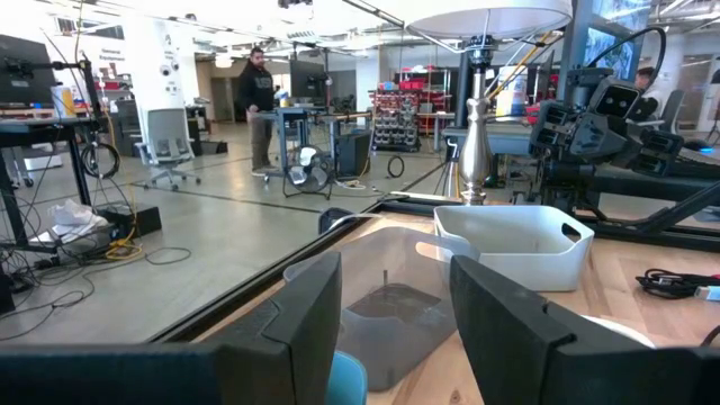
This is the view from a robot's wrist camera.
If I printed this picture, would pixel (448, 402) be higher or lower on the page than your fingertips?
In the picture, pixel (448, 402) appears lower than the fingertips.
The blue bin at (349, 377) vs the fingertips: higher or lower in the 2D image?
The blue bin at (349, 377) is lower in the 2D image.
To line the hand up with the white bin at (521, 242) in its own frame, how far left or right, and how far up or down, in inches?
It's 8 inches to the right and 6 inches down.
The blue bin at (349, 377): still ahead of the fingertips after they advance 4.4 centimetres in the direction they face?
yes
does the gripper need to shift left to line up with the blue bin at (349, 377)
yes
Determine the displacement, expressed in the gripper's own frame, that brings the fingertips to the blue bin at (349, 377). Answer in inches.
Using the gripper's own axes, the move from the fingertips to the blue bin at (349, 377) is 1 inch to the left, 5 inches down and 3 inches forward.
